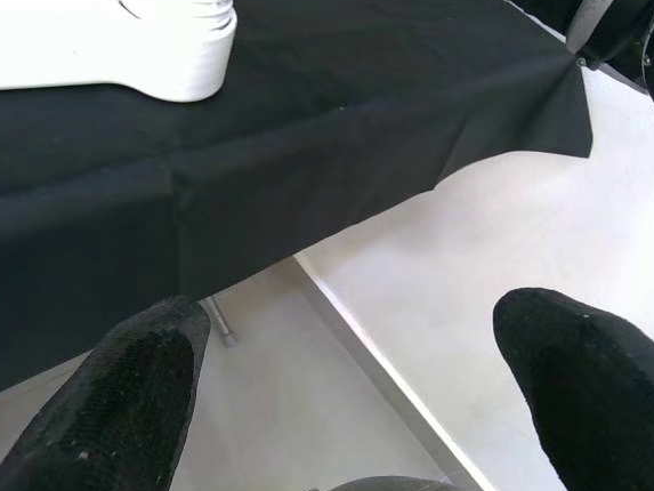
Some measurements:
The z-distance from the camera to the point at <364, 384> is 35.9 in.
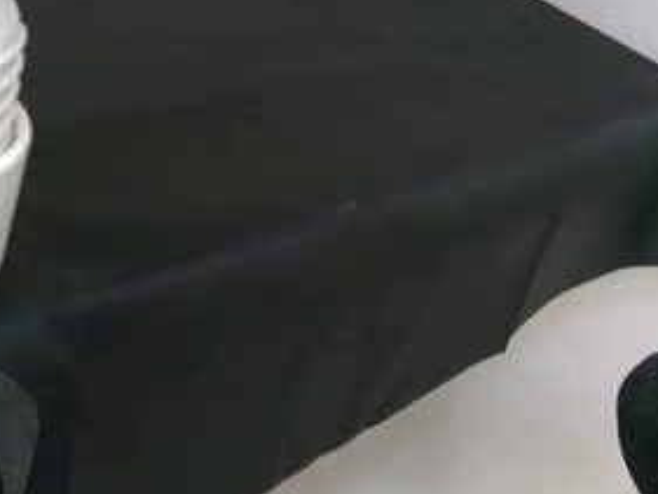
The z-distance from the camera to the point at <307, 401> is 14.4 in.
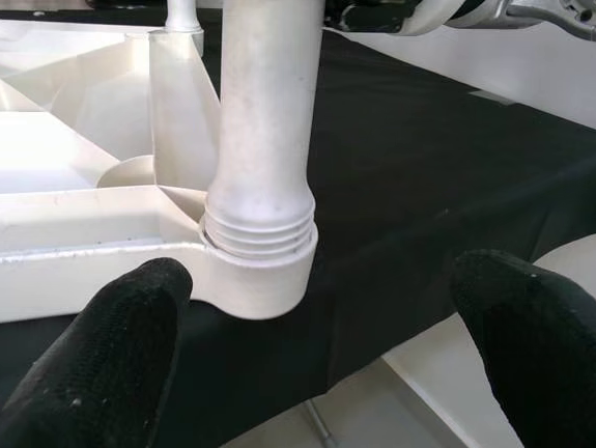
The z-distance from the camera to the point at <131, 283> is 3.2 in.
